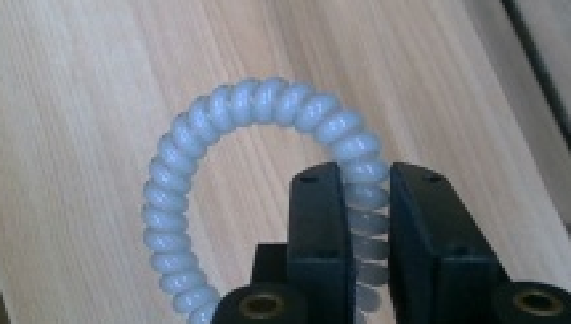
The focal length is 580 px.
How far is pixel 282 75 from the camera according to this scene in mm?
218

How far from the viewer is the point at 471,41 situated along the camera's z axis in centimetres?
21.1

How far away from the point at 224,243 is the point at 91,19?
0.10 meters

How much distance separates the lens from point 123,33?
228mm

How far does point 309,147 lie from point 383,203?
0.12 m

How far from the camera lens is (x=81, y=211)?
0.22 metres

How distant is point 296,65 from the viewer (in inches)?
8.60

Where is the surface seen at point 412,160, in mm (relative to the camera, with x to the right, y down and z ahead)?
(47, 0, 210)

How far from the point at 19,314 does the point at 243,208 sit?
0.09 m

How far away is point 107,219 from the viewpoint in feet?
0.72

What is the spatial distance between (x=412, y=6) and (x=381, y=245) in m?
0.14

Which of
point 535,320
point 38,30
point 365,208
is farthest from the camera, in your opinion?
point 38,30

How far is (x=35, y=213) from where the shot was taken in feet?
0.73

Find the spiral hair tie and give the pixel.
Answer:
[205, 136]

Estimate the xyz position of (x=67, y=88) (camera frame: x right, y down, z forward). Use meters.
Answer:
(-0.084, -0.028, 0.228)

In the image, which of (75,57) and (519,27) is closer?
(519,27)

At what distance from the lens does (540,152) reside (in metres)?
0.20

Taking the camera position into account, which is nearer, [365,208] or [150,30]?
[365,208]
